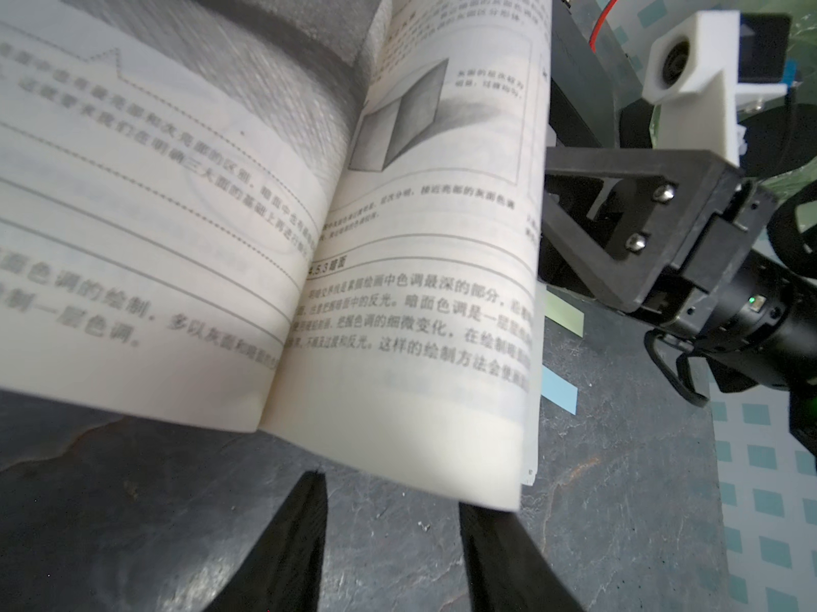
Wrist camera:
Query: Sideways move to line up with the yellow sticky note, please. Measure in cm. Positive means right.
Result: +14.2
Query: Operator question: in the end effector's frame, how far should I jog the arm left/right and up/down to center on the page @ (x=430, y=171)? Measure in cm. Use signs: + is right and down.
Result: (+1.3, -7.3)
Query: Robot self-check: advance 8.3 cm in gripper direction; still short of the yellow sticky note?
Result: Yes.
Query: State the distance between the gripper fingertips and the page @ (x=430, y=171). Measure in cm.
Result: 8.9
